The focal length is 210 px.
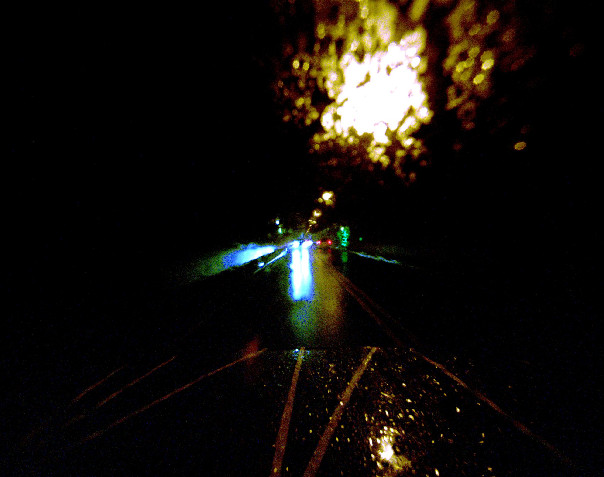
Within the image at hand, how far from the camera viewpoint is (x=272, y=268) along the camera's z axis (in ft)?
41.2

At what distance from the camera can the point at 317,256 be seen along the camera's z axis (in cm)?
2069

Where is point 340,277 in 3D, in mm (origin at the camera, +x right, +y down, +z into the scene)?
(1586, 1580, 9067)

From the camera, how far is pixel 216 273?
870 cm

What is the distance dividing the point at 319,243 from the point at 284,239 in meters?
11.9

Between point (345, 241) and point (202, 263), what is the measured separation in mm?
28568

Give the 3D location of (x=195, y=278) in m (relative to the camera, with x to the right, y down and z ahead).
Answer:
(-3.56, 1.25, 6.99)

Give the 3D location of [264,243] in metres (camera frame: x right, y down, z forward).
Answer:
(-3.76, 0.27, 20.58)

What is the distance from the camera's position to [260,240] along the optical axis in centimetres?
1819

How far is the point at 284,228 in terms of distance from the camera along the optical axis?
39673 mm

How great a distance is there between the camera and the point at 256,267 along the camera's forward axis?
11.8m

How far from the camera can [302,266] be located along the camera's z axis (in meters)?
13.2

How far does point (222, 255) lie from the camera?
9698mm

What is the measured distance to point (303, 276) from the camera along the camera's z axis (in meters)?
9.62
